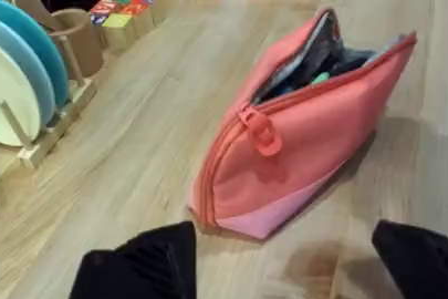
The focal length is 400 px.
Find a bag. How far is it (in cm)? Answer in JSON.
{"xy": [293, 133], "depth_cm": 28.4}
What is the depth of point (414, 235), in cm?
17.6
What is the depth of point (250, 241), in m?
0.319
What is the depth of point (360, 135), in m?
0.323
